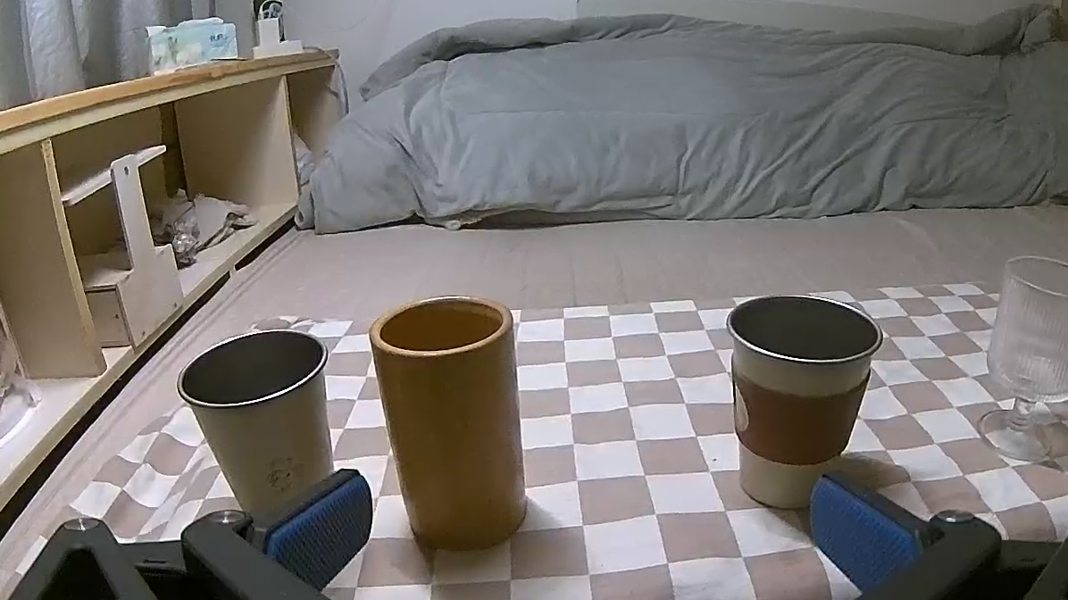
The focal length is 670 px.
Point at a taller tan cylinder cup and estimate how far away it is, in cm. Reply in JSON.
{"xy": [451, 420], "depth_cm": 31.0}
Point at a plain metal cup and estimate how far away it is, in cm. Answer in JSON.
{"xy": [259, 415], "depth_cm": 29.2}
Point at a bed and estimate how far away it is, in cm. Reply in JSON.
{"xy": [772, 241], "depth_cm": 106.2}
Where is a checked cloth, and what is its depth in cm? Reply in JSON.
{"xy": [638, 473], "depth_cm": 40.2}
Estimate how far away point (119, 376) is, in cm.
58.8
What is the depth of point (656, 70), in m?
1.26
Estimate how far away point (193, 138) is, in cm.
111.6
